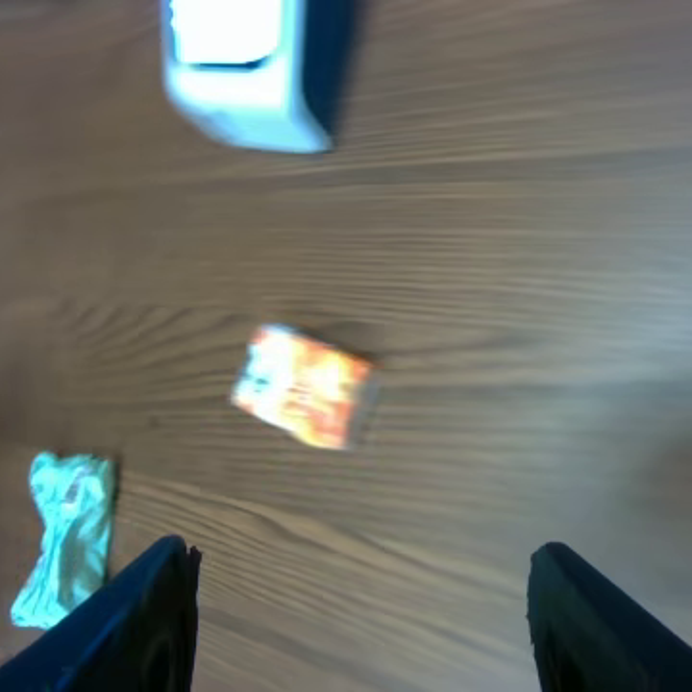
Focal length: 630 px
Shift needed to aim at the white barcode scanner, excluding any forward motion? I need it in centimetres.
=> left: 7, up: 8
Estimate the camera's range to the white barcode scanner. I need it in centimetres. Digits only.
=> 33
